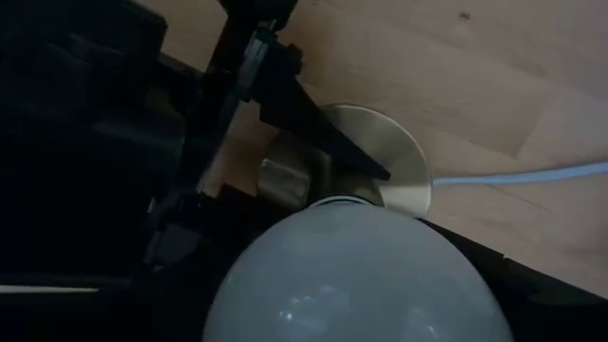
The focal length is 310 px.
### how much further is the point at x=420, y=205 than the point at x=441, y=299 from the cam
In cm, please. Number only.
11.7

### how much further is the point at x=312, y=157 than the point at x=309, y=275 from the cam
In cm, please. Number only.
11.7

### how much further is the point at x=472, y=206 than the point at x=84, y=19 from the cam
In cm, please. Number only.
12.0

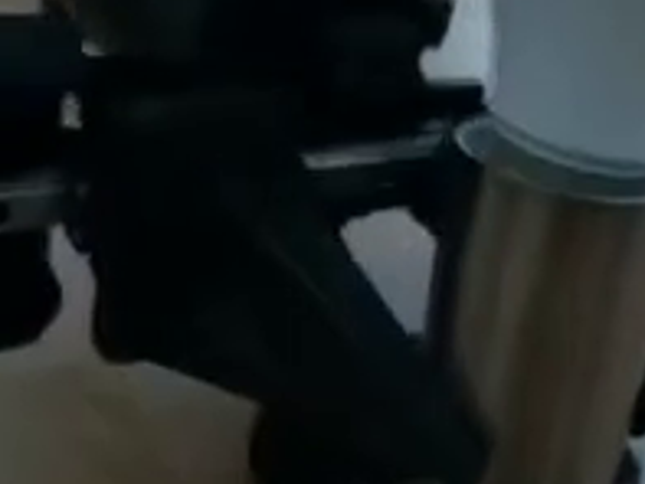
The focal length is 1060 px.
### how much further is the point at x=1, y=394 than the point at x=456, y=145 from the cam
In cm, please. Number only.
7.7

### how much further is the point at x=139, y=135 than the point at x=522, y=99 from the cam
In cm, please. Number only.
3.2

